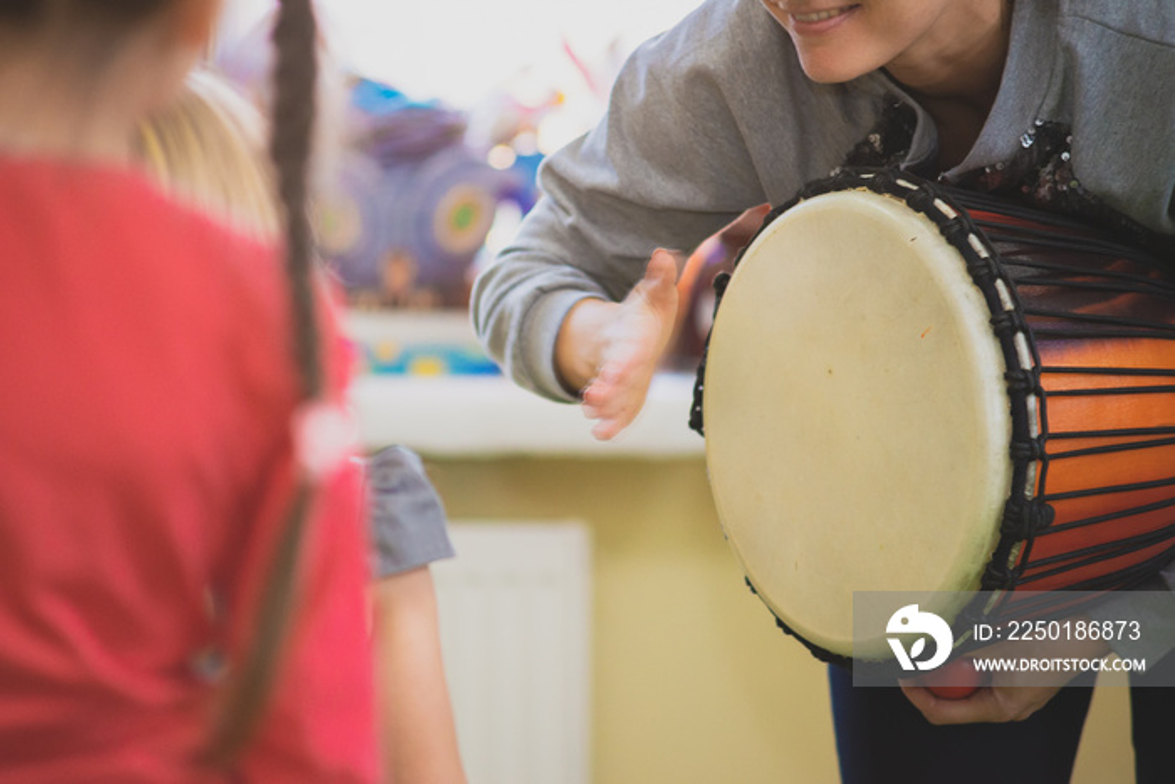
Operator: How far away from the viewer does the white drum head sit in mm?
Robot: 1095
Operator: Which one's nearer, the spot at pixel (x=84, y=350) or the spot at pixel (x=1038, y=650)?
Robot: spot at pixel (x=84, y=350)
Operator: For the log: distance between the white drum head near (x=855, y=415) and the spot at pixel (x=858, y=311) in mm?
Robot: 67
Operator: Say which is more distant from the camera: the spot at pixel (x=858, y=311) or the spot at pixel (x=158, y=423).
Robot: spot at pixel (x=858, y=311)
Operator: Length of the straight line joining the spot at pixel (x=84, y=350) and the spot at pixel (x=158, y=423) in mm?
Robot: 47
